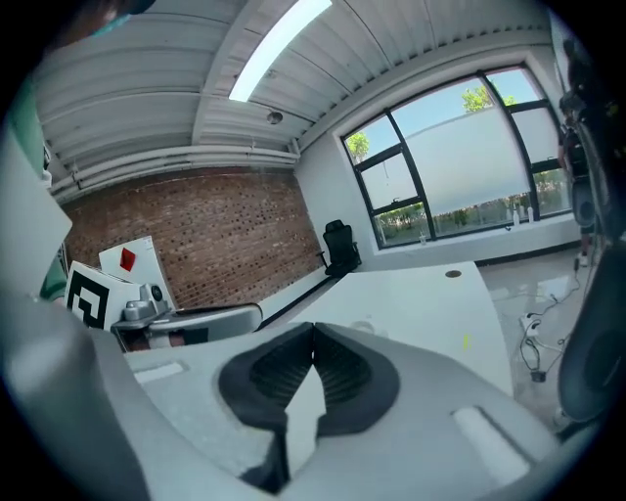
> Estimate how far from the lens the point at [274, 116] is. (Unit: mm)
1307
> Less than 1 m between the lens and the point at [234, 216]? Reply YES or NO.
NO
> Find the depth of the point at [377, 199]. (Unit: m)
2.281
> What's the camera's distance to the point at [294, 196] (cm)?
277.6
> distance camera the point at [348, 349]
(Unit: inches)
3.2
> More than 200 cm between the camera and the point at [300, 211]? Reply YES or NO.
YES
